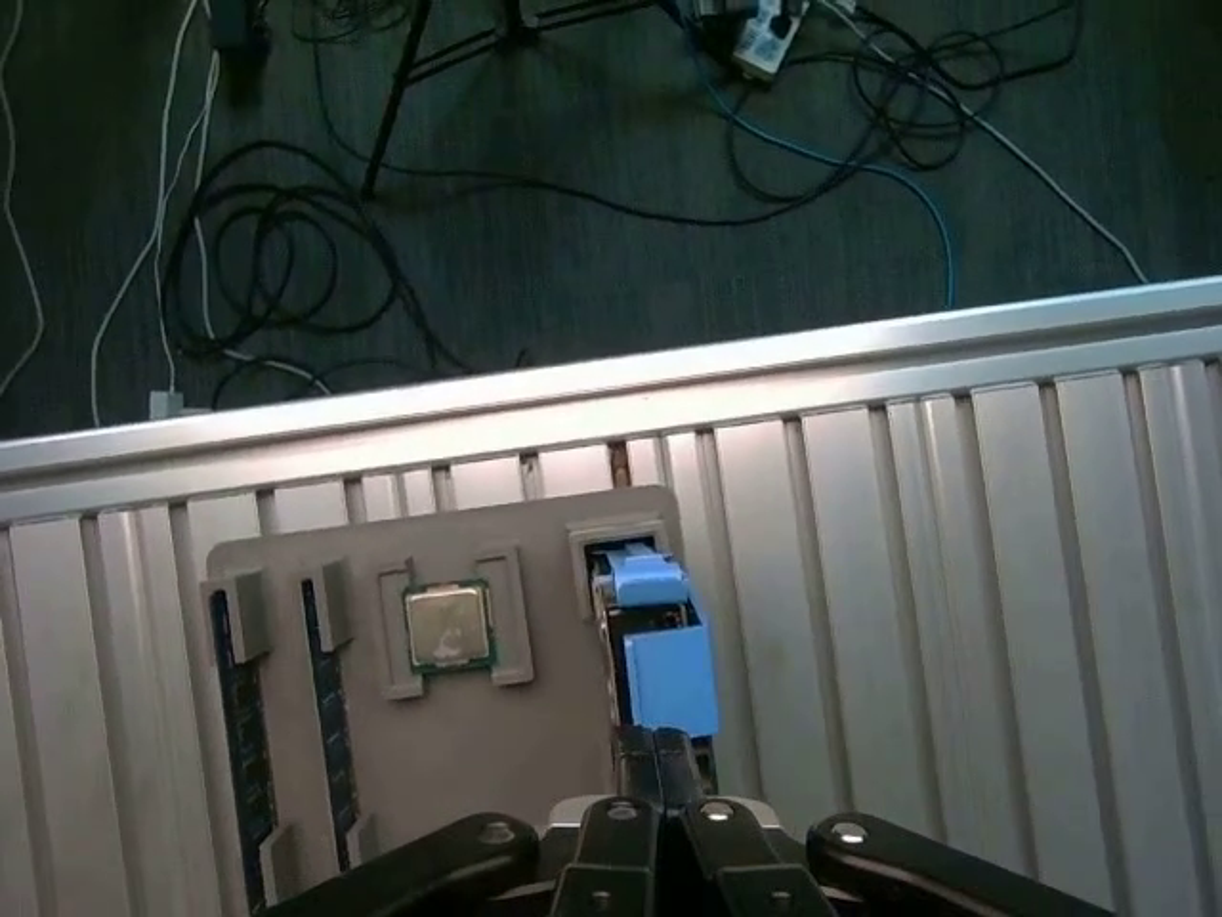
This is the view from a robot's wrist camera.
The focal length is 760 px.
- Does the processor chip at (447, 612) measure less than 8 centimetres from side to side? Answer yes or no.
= yes
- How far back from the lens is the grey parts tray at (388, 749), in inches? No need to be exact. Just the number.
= 13
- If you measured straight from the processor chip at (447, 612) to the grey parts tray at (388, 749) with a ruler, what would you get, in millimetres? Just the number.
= 70
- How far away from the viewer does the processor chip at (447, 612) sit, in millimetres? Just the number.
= 319
